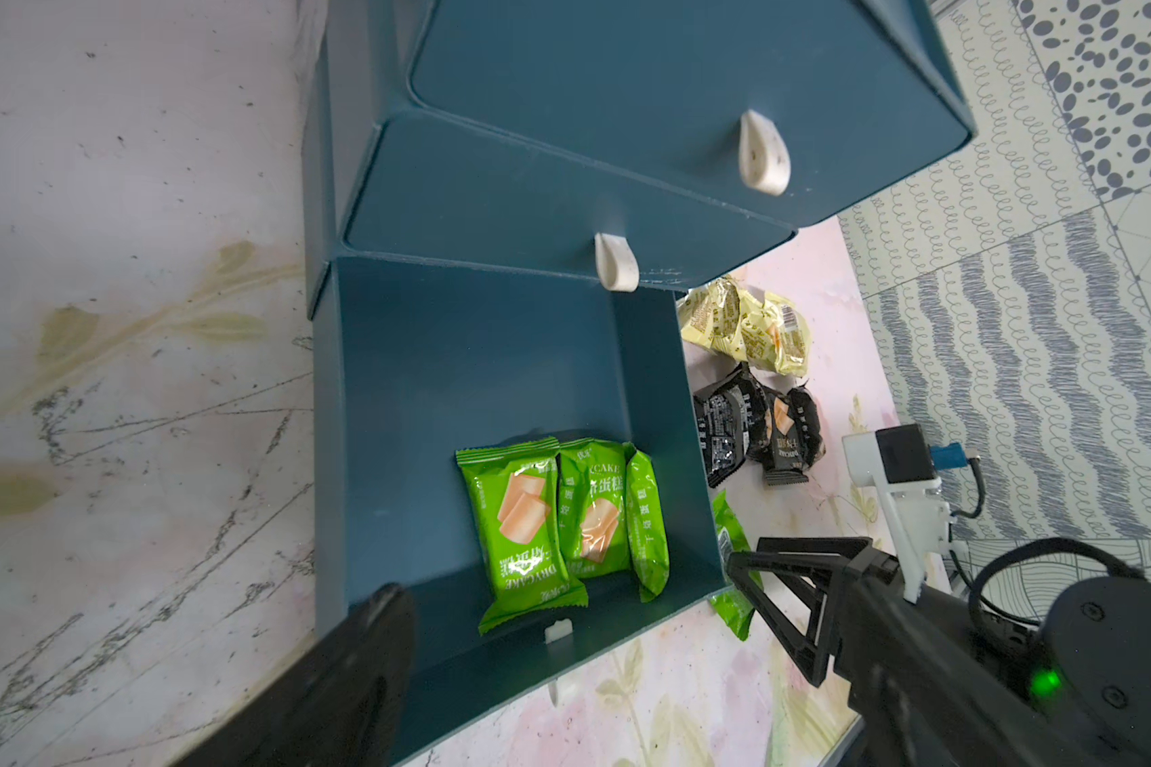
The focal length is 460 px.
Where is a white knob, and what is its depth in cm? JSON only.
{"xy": [763, 152], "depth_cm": 13.0}
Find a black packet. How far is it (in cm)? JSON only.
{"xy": [731, 401], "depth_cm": 34.1}
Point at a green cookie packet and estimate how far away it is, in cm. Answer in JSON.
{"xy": [511, 477], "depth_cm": 23.7}
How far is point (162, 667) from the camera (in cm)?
15.7
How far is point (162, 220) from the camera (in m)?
0.189
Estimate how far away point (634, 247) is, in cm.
20.2
